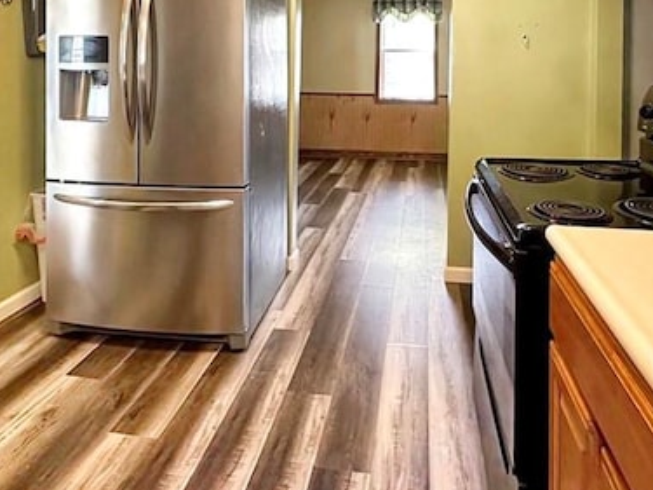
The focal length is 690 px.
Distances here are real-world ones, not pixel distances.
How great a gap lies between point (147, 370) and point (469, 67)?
7.38ft

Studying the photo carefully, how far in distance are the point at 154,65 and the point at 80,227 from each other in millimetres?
774

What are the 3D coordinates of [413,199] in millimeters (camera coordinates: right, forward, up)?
(833, 6589, 437)

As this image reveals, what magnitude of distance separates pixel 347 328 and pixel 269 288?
0.46 metres

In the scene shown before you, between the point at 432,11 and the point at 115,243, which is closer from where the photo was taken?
the point at 115,243

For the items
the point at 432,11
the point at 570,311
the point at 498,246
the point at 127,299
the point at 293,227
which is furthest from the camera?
the point at 432,11

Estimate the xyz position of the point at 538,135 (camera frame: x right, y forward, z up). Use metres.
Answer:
(1.16, 3.70, 0.60)

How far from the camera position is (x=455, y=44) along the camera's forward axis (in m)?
3.68

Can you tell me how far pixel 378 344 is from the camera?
313 centimetres

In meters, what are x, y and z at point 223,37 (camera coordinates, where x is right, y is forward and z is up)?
(-0.42, 2.79, 0.85)

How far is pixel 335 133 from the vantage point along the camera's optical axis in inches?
377

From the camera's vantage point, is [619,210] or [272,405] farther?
[272,405]

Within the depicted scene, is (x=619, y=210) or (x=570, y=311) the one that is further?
(x=619, y=210)

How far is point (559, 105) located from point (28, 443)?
2.92m

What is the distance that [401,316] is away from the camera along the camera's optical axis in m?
3.46

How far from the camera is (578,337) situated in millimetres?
1161

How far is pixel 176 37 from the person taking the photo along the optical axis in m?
2.81

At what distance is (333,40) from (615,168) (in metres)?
7.41

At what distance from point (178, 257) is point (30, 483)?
1107 millimetres

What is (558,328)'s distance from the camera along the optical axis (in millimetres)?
1323

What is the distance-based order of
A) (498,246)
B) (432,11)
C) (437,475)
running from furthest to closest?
(432,11)
(437,475)
(498,246)

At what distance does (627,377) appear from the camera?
3.01 ft

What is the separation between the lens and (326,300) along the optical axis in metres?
3.70
